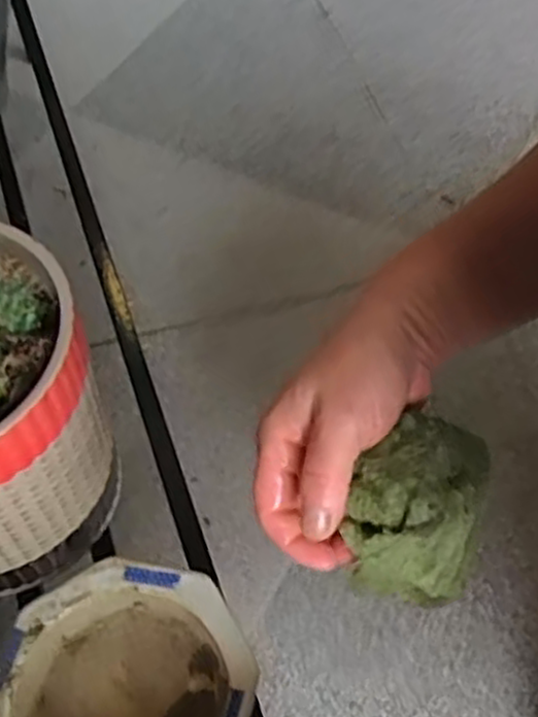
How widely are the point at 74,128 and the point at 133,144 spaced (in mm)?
57

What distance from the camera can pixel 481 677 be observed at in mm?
485

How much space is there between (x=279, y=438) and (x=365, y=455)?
40 mm

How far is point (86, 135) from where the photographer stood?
761 millimetres

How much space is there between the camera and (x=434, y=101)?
808 mm

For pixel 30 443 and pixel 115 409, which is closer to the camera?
pixel 30 443

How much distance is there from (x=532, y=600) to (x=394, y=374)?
0.838 feet

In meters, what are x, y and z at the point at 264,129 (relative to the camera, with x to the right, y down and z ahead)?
(-0.005, -0.219, 0.784)

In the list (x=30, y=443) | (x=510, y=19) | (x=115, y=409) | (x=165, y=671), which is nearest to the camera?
(x=30, y=443)

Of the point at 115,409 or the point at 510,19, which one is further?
the point at 510,19

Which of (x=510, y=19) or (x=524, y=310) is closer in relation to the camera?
(x=524, y=310)

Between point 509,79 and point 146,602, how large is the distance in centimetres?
67.2

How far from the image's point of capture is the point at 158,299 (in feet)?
2.174

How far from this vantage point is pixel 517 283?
14.65 inches

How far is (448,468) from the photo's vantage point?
13.63 inches

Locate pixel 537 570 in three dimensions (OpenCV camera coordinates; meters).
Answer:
(0.179, 0.142, 0.521)

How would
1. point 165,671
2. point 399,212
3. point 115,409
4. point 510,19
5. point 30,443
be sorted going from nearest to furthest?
point 30,443, point 165,671, point 115,409, point 399,212, point 510,19

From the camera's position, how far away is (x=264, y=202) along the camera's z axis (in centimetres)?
73.2

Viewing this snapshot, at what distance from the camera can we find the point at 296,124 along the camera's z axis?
78.9 centimetres

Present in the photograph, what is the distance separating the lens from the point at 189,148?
0.771m

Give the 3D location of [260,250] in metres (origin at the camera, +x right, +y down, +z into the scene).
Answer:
(-0.008, -0.092, 0.697)

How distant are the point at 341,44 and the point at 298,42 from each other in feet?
0.149

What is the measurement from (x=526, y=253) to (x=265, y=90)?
510 millimetres
